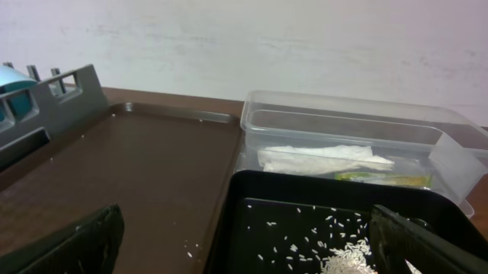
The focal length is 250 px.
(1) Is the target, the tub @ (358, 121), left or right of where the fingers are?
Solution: With the gripper as reference, the tub @ (358, 121) sits to the right.
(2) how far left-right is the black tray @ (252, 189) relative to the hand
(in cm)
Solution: The lateral shift required before the jaws line up with the black tray @ (252, 189) is 1.2 cm to the right.
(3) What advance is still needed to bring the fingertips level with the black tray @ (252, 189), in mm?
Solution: The along-axis distance from the fingertips to the black tray @ (252, 189) works out to 198 mm.
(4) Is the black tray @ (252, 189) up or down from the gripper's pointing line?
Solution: In the end effector's frame, the vertical direction toward the black tray @ (252, 189) is down.
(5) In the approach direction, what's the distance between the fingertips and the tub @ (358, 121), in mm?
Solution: Projected onto the approach axis, the distance from the fingertips to the tub @ (358, 121) comes to 323 mm.
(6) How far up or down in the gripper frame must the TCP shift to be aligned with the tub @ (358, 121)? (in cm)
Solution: The gripper's vertical error to the tub @ (358, 121), expressed in its own frame, is 8.1 cm down.
